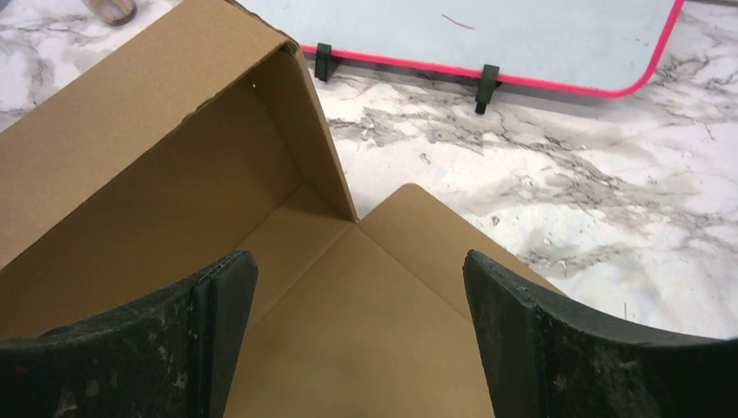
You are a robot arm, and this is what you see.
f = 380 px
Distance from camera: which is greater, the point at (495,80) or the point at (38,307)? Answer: the point at (495,80)
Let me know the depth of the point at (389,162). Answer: 33 cm
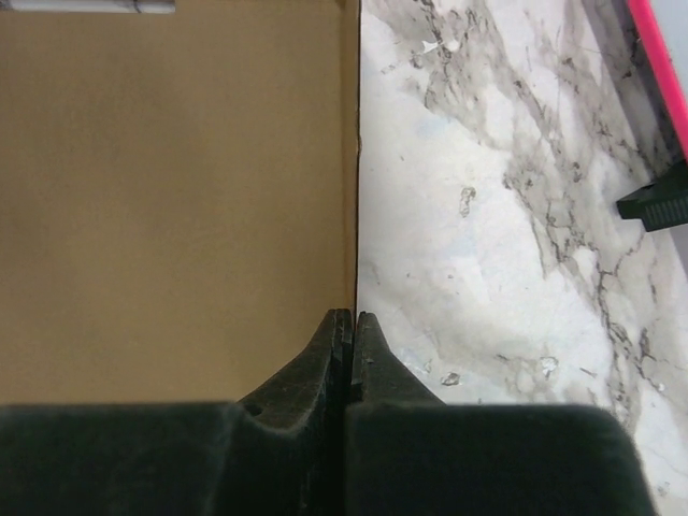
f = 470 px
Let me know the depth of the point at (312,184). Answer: 18 cm
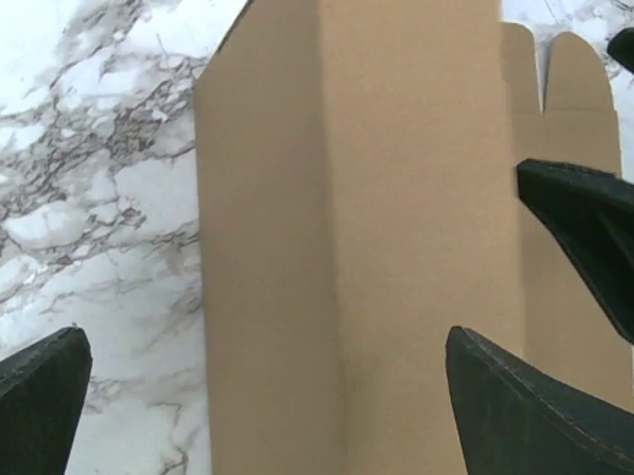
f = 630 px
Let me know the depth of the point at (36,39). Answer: 32 cm
